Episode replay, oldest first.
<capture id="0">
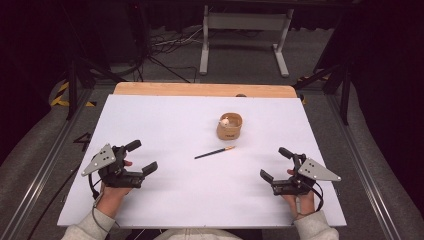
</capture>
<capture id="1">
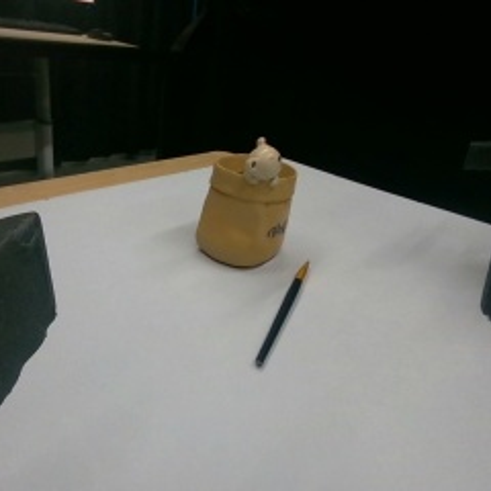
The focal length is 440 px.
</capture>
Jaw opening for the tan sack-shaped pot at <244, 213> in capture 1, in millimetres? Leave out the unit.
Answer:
71
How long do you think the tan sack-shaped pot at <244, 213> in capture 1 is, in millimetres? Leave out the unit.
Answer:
106
